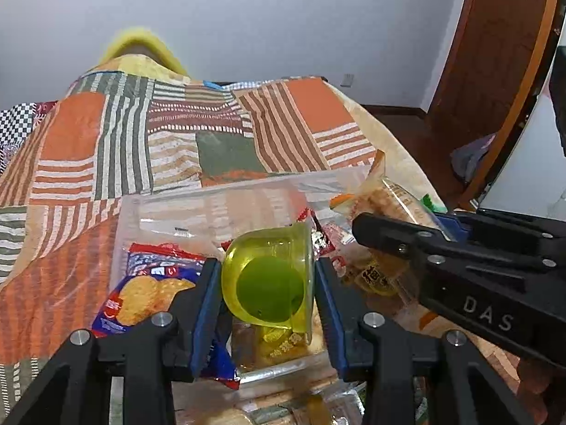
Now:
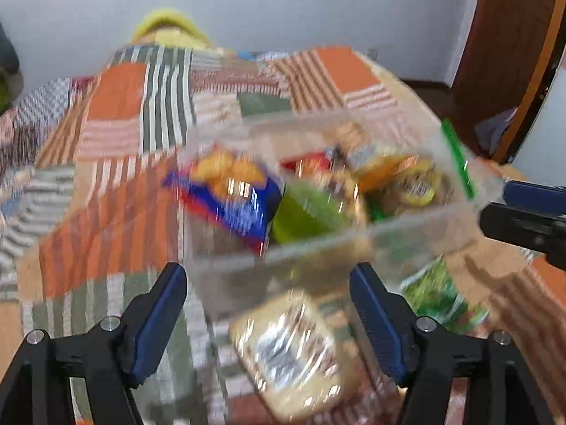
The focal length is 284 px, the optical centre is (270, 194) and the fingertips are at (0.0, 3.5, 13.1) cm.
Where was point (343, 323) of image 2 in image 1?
out of view
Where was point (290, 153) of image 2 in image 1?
[246, 213]
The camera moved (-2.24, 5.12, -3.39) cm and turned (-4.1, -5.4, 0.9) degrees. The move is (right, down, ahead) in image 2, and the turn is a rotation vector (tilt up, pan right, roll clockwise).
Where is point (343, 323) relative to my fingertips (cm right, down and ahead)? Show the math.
Match in image 1: out of view, so can't triangulate
Depth ≈ 18.3 cm
Right of the camera ≈ 5.2 cm
Down from the camera ≈ 9.2 cm
From the fingertips = (right, down, depth) - fingertips = (5.2, 9.2, 18.3) - (0.0, 3.5, 13.1) = (5.2, 5.7, 5.2) cm
Between the fingers? no
